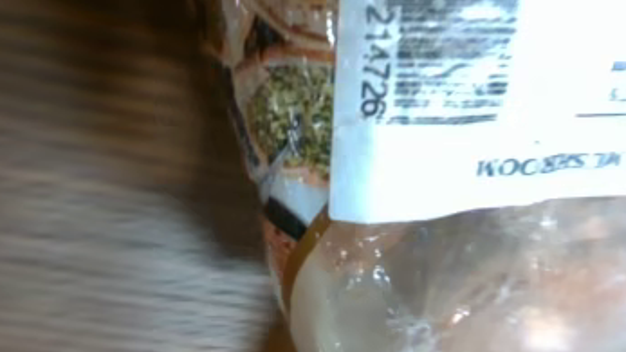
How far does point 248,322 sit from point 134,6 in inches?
2.44

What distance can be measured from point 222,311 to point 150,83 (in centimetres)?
4.7

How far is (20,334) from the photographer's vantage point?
10.5 centimetres

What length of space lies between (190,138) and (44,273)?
3.7cm

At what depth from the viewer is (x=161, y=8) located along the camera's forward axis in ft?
0.273

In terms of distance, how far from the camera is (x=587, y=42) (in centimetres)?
7.2

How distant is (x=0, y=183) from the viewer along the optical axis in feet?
0.297

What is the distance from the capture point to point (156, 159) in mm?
94

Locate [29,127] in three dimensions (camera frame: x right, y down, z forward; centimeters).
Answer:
(-4.3, -0.7, 8.8)

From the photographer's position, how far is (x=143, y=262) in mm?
103

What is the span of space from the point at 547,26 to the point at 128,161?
0.205 feet

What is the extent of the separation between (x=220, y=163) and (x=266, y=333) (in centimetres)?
3.9

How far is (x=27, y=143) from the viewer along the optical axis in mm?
88

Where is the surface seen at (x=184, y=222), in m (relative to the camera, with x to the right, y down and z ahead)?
(-0.022, 0.008, 0.100)

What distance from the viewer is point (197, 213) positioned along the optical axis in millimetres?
100

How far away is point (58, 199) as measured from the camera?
9.4 centimetres

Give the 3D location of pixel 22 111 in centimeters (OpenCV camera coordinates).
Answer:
(-4.4, -1.0, 8.6)
